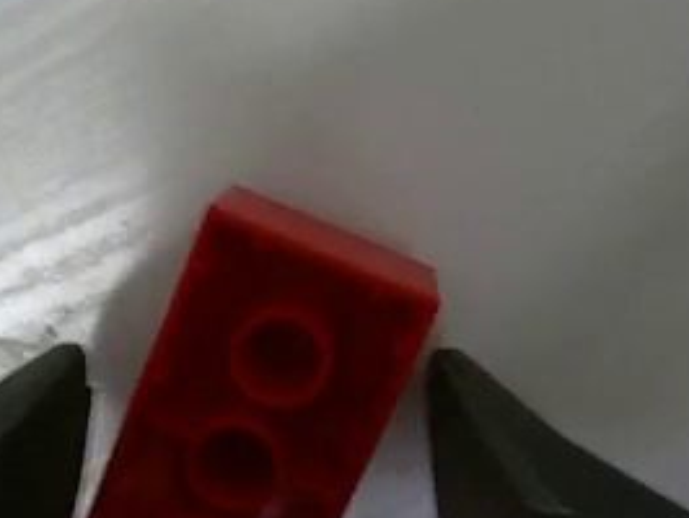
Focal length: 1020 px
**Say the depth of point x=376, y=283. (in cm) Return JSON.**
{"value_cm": 12.9}

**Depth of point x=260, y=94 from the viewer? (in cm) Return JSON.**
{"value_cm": 14.3}

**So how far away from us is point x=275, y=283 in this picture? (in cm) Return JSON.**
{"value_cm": 12.9}

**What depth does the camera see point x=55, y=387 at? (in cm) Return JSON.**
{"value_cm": 13.0}

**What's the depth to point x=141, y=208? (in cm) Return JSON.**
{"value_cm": 14.8}

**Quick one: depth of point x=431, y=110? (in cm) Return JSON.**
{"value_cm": 14.3}

